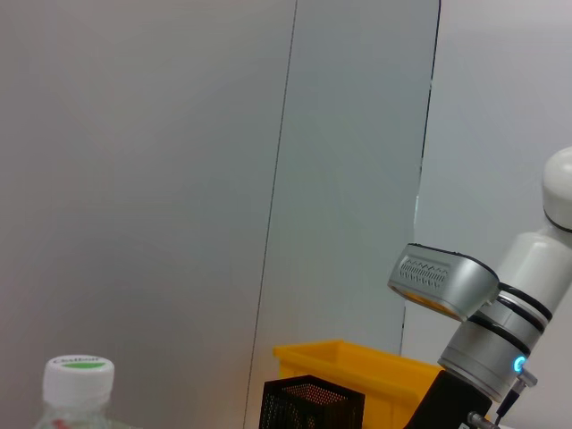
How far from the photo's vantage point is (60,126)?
0.477 m

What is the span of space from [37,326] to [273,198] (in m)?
0.324

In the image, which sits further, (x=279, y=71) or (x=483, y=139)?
(x=483, y=139)

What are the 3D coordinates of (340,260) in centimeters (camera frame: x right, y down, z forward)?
(9.2, 6.7, 83.2)

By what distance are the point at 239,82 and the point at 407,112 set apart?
0.429 meters

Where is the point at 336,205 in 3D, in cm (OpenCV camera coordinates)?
(8.5, -1.8, 81.5)

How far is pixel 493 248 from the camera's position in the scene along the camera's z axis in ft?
3.052

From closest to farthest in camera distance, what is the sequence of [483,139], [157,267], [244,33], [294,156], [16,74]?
1. [16,74]
2. [157,267]
3. [244,33]
4. [294,156]
5. [483,139]

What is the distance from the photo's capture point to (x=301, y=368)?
60.9 centimetres

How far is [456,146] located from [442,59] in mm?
172

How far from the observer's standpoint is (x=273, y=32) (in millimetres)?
682

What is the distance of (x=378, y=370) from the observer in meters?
0.688

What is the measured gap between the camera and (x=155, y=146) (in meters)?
0.554

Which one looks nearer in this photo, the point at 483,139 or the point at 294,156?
the point at 294,156

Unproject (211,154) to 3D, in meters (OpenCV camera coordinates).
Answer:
(-0.077, -0.071, 0.613)

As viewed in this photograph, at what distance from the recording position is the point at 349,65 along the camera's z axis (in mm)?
819

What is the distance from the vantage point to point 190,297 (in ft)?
1.980

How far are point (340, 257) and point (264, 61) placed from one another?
1.058 feet

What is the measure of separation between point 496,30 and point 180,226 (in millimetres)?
710

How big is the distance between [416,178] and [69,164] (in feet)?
2.260

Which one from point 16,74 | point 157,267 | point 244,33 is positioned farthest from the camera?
point 244,33

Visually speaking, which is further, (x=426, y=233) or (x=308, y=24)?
(x=426, y=233)

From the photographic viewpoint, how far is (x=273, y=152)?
2.285ft
